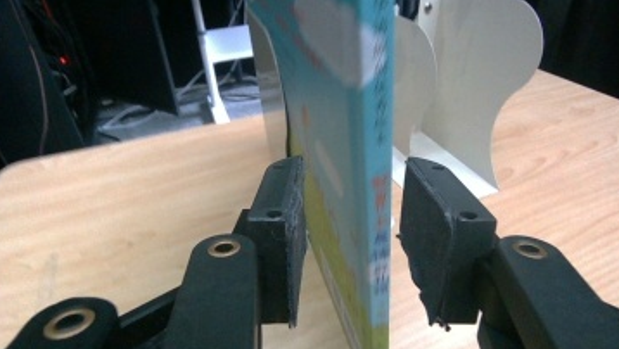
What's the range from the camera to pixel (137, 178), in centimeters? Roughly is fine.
42 cm
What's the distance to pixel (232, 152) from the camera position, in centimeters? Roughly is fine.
45 cm
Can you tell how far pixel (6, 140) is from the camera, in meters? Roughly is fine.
1.31 m
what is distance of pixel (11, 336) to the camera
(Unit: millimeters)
267 mm
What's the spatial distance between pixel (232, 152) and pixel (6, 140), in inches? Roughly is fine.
50 in
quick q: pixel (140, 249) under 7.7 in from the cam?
no
